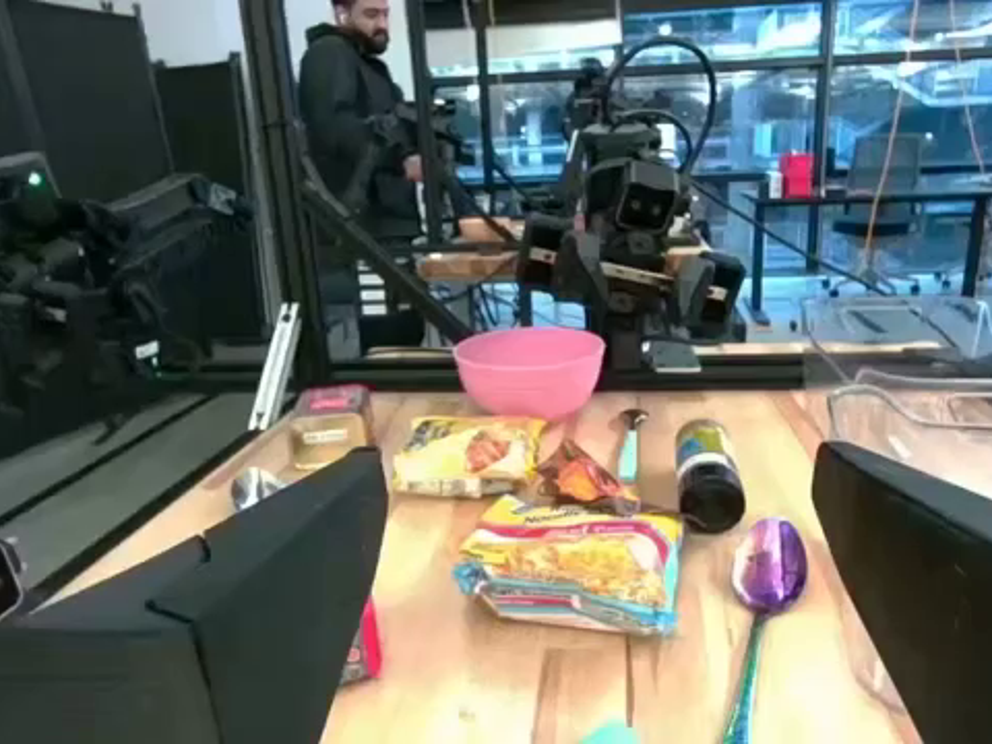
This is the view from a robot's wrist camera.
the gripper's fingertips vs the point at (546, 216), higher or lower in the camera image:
lower
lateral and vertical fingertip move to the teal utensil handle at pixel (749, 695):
8.2 centimeters right; 20.5 centimeters down
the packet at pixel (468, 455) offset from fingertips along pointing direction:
36.6 centimeters
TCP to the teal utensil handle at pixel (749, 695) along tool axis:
15.1 centimeters
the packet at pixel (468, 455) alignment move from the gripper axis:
7.8 centimeters left; 19.1 centimeters down
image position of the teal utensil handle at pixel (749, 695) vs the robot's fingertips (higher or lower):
lower
